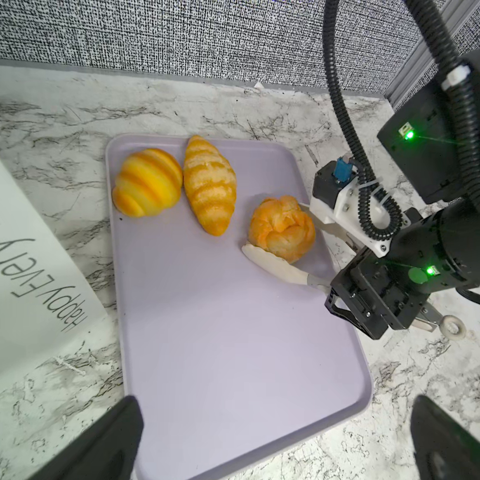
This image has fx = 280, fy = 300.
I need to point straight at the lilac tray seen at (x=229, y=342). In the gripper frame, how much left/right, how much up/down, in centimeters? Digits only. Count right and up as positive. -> (-4.6, -13.4)
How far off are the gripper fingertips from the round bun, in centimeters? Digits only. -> 26.3
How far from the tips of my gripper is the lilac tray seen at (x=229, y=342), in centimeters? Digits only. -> 22.5
